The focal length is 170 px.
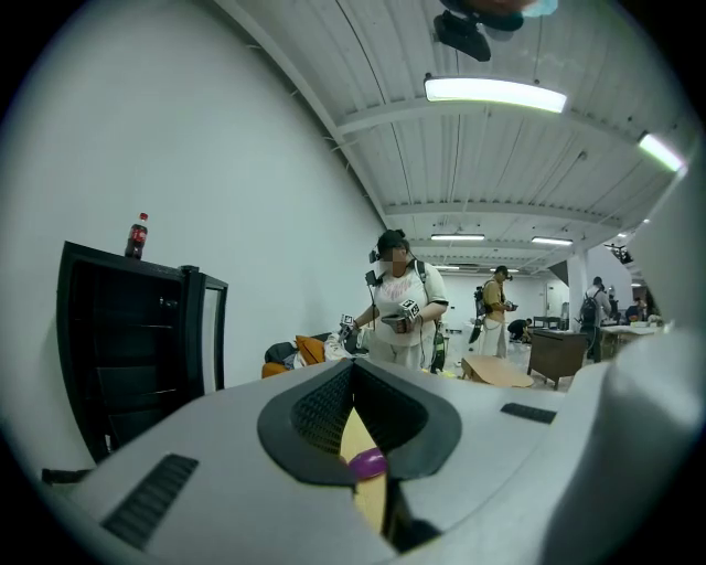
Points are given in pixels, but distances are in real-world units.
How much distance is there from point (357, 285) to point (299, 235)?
1.367 meters

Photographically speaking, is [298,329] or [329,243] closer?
[298,329]

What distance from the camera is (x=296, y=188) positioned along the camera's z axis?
48.53 inches

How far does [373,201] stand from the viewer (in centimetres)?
258.8

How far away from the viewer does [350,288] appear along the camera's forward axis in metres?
2.237

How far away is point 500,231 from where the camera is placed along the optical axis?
122.38 inches

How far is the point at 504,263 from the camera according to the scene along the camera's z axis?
162.47 inches

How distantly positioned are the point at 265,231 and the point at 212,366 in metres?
0.840

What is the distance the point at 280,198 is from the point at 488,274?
600.0 centimetres

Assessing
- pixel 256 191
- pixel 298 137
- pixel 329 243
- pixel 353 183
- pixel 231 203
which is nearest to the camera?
pixel 231 203

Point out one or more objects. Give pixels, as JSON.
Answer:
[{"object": "purple eggplant", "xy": [368, 465]}]

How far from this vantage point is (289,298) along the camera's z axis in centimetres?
123.4

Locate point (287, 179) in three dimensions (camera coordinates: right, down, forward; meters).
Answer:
(-0.488, -0.765, 1.132)

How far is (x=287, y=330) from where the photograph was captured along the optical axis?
1212mm

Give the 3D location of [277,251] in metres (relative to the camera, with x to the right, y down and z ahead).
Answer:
(-0.517, -0.194, 1.115)

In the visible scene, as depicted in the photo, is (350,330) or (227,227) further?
(350,330)

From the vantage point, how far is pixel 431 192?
2.469 meters

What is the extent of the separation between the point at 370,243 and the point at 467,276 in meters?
3.872
